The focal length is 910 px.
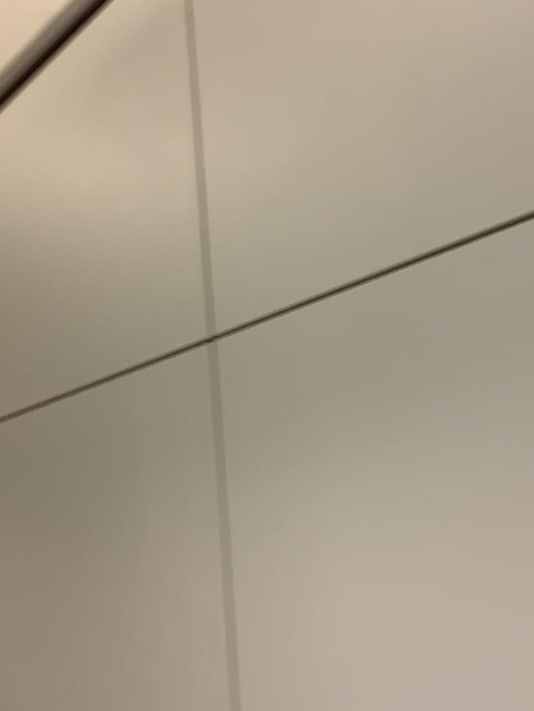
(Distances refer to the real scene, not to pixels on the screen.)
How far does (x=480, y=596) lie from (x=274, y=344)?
0.56 m

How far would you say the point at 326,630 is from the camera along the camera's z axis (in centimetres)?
137

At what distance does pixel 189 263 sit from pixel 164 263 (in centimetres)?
10

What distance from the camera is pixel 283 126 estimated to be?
60.8 inches

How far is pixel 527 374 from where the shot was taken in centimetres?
110

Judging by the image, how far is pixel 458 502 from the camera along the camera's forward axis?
117cm

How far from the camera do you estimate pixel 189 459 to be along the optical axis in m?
1.69

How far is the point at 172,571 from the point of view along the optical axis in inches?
67.1

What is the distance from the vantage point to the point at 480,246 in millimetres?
1181

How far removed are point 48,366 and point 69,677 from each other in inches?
27.6

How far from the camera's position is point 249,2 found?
5.42ft

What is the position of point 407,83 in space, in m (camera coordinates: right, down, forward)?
(0.21, -0.40, 1.32)

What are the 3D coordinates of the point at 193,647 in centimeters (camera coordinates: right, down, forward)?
(-13, 52, 163)

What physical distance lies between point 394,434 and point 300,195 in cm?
45

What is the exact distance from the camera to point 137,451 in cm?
183

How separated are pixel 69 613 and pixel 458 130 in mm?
1349

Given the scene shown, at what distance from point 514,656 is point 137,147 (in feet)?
4.22

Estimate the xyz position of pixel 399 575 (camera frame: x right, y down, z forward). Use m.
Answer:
(0.18, 0.30, 1.25)
